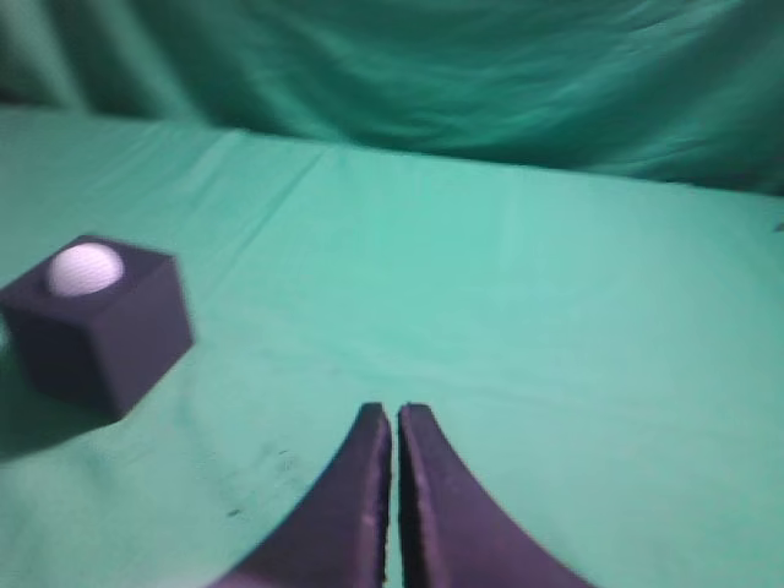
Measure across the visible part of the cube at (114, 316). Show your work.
True span ≈ 12.1 cm
Edge pixels: (27, 376), (177, 275)
Apparent span = √((177 - 27)² + (376 - 275)²) = 181 px
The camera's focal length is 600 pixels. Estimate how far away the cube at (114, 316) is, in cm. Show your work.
Distance from the camera = focal length · true span / apparent span = 600 · 12.1 / 181 = 40.1 cm
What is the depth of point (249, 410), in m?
0.408
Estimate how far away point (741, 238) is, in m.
0.574
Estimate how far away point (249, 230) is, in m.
0.594
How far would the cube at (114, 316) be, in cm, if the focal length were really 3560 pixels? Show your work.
Distance from the camera = focal length · true span / apparent span = 3560 · 12.1 / 181 = 238.0 cm
